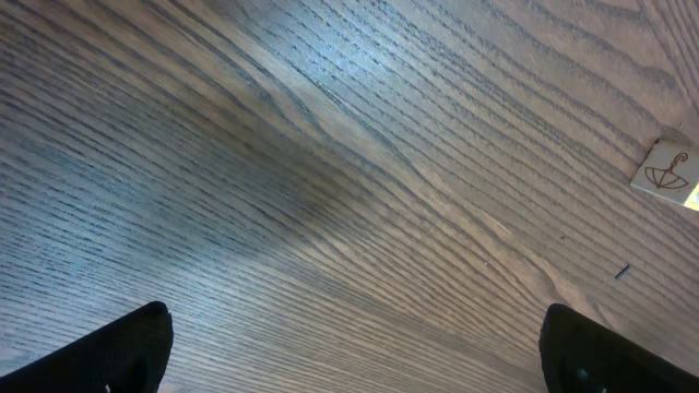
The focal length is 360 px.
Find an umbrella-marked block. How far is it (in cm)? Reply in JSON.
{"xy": [663, 173], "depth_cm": 20.1}
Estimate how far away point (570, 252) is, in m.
0.226
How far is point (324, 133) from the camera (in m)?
0.149
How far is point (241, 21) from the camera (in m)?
0.125
